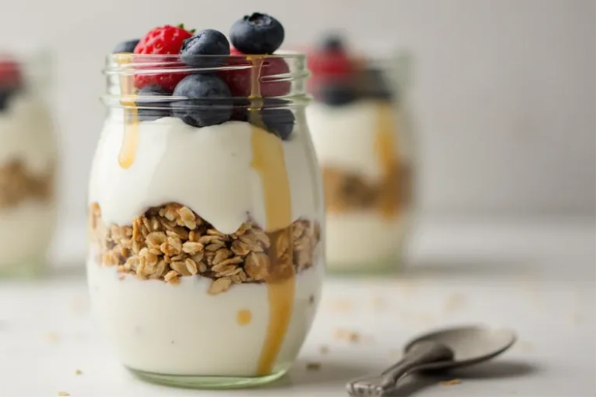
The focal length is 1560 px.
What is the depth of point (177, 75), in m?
0.46
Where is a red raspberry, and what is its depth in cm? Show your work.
Pixel: (266, 71)
Edge pixels: (218, 73), (290, 82)
Size in pixels = √((290 − 218)² + (82 − 73)²) = 73 px
Actual size ≈ 2.1 cm
Distance from the camera = focal length × actual size / size in pixels = 1560 × 2.1 / 73 = 44.9 cm
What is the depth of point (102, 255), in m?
0.48
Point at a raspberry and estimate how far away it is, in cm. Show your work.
Pixel: (161, 47)
Edge pixels: (154, 83), (168, 25)
Size in pixels = √((168 − 154)² + (83 − 25)²) = 60 px
Actual size ≈ 1.8 cm
Distance from the camera = focal length × actual size / size in pixels = 1560 × 1.8 / 60 = 46.8 cm
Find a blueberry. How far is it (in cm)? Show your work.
Pixel: (202, 100)
Edge pixels: (172, 94), (232, 104)
Size in pixels = √((232 − 172)² + (104 − 94)²) = 61 px
Actual size ≈ 1.8 cm
Distance from the camera = focal length × actual size / size in pixels = 1560 × 1.8 / 61 = 46.0 cm
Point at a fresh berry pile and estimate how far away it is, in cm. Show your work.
Pixel: (211, 74)
Edge pixels: (113, 50), (287, 76)
Size in pixels = √((287 − 113)² + (76 − 50)²) = 176 px
Actual size ≈ 5.2 cm
Distance from the camera = focal length × actual size / size in pixels = 1560 × 5.2 / 176 = 46.1 cm
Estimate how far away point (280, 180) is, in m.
0.46
